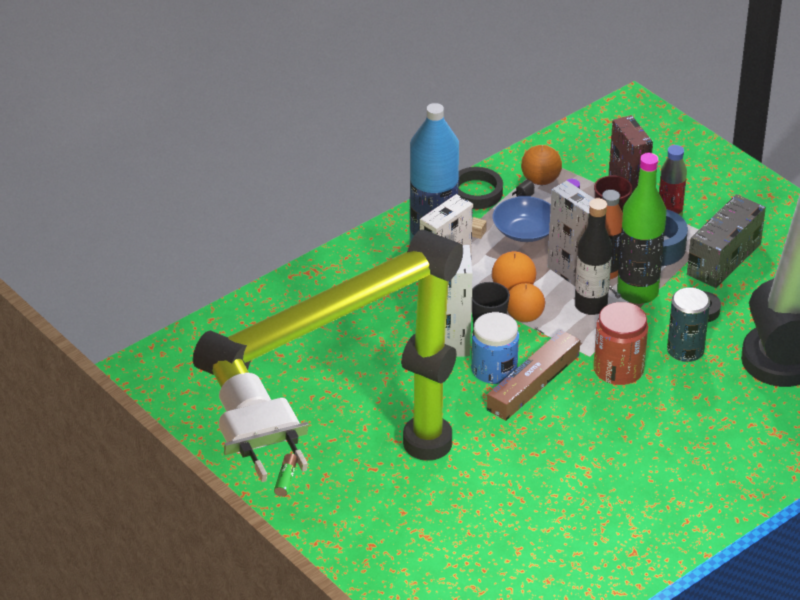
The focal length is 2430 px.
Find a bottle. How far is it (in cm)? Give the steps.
Pixel: (593, 262)
Endpoints: (577, 255), (610, 258)
Size in pixels = sqrt((610 - 577)^2 + (258 - 255)^2) = 33 px
Actual size: about 5.8 cm
Distance = focal length * actual size / size in pixels = 2430 * 5.8 / 33 = 427.1 cm
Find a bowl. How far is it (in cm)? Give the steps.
Pixel: (523, 218)
Endpoints: (493, 219), (549, 219)
Size in pixels = 549 - 493 = 56 px
Actual size: about 10.6 cm
Distance = focal length * actual size / size in pixels = 2430 * 10.6 / 56 = 460.0 cm
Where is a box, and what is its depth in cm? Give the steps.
Pixel: (533, 375)
Endpoints: (523, 363), (543, 386)
Size in pixels = sqrt((543 - 523)^2 + (386 - 363)^2) = 30 px
Actual size: about 5.3 cm
Distance = focal length * actual size / size in pixels = 2430 * 5.3 / 30 = 429.3 cm
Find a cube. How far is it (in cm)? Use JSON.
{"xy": [478, 227], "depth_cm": 449.5}
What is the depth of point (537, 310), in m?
4.301
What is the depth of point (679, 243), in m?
4.434
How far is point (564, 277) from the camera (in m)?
4.421
